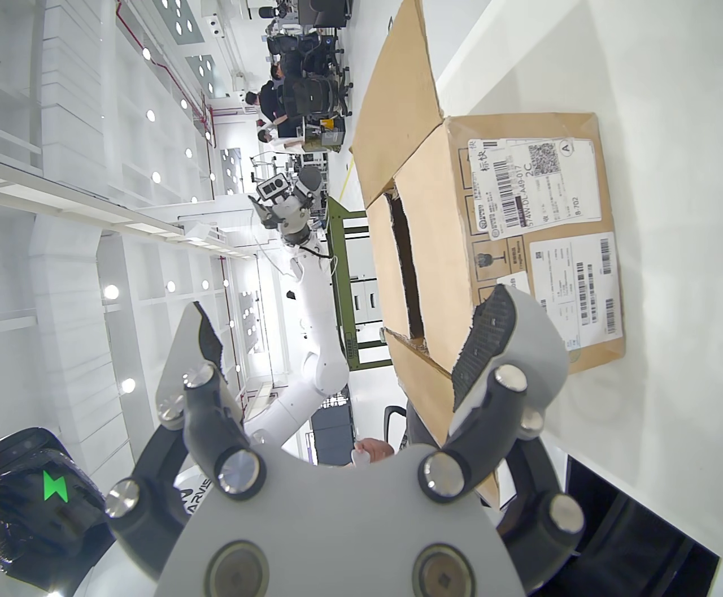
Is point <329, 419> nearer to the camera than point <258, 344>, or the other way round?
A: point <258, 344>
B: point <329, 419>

B: point <329, 419>

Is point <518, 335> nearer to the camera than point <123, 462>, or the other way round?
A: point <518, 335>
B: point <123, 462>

A: point <518, 335>

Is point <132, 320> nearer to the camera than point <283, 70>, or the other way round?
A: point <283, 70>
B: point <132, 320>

A: point <283, 70>

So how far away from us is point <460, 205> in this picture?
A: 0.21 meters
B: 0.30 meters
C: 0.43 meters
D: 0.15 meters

A: 0.21 meters

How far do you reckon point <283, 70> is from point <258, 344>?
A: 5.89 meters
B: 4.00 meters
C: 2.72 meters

A: 5.89 meters

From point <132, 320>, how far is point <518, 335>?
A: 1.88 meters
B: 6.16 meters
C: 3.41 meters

B: 6.16 meters

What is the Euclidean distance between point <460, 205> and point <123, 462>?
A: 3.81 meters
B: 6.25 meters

B: 6.25 meters

